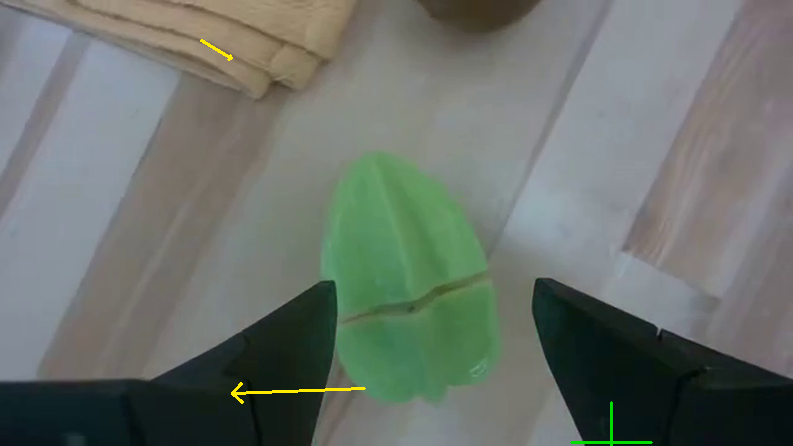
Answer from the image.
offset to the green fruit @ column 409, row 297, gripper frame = 7 mm left; 1 mm down; 1 mm forward
